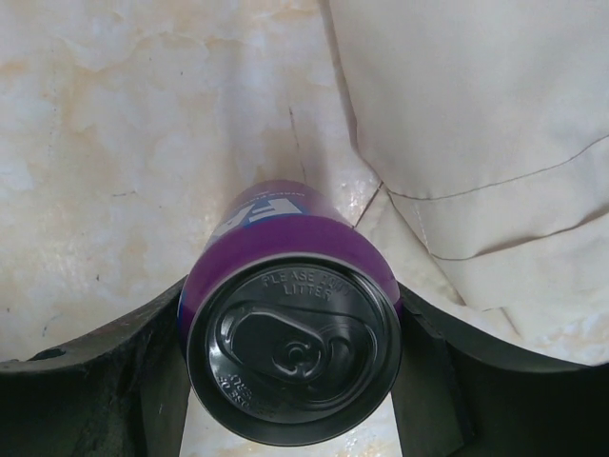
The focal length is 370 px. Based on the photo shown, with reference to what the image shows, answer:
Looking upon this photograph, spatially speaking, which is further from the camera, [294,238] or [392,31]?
[392,31]

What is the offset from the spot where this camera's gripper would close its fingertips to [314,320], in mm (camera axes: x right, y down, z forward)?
(6, 2, -55)

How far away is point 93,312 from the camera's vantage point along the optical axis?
0.20m

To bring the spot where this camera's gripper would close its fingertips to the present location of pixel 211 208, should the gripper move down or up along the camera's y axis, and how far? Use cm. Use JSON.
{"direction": "up", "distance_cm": 3.3}

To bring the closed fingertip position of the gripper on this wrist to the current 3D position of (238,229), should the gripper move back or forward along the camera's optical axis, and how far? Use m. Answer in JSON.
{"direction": "back", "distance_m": 0.045}

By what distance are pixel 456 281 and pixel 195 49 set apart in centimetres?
17.4

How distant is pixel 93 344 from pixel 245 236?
43 millimetres

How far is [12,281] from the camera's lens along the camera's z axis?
19.9cm

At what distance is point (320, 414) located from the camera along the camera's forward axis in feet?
0.32

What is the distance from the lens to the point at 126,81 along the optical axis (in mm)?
183

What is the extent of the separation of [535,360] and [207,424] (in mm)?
207

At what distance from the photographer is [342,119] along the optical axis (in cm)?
19.3

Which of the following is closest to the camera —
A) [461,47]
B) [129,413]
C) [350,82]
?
[129,413]

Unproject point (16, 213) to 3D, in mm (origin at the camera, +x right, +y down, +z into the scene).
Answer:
(-150, -9, 192)

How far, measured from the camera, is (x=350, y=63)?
0.17 m

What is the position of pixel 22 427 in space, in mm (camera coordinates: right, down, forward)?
(-40, 28, 52)

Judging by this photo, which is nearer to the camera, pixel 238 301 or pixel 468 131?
pixel 238 301

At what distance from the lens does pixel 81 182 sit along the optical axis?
0.19 m

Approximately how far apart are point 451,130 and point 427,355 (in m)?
0.10

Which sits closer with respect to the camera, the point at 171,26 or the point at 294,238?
the point at 294,238

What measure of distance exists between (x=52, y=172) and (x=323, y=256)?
0.17 metres

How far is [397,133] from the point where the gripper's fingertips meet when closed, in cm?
8.0

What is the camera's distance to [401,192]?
7.19 inches

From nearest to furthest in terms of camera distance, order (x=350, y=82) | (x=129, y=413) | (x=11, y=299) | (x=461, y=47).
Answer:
1. (x=129, y=413)
2. (x=461, y=47)
3. (x=350, y=82)
4. (x=11, y=299)

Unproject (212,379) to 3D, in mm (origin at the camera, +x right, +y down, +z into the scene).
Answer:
(-23, 37, 94)

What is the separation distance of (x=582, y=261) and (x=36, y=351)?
0.955 feet

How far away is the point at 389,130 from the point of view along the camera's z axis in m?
0.17
